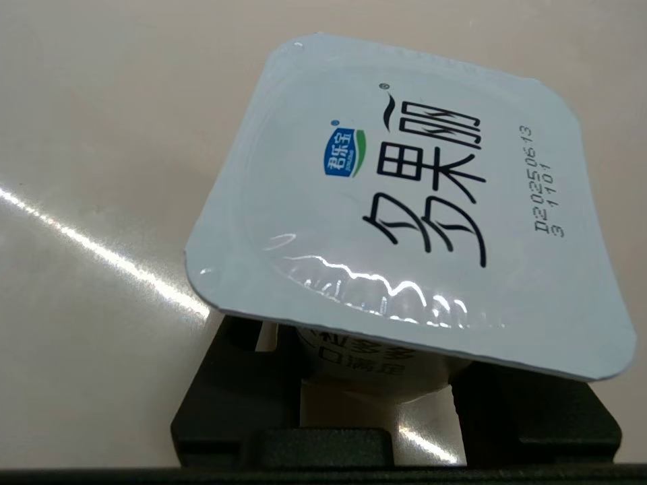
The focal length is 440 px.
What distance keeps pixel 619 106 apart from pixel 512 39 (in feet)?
0.200

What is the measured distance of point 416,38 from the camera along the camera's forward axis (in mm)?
195

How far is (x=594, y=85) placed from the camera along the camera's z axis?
0.211 m

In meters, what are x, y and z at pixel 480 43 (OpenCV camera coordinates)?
(0.073, -0.092, 0.201)

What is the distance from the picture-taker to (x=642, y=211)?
18.1 cm

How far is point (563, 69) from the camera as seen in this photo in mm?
210

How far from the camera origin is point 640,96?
0.218m

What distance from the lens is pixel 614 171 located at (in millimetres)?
187

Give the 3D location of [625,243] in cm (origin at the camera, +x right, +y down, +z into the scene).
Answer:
(11.9, 0.0, 17.0)

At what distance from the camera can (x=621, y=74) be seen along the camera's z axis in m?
0.222

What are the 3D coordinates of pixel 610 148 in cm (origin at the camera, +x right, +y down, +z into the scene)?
(12.8, -4.2, 19.3)

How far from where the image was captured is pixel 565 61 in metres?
0.213

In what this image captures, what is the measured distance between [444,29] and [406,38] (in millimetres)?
20

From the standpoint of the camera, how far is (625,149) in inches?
7.71
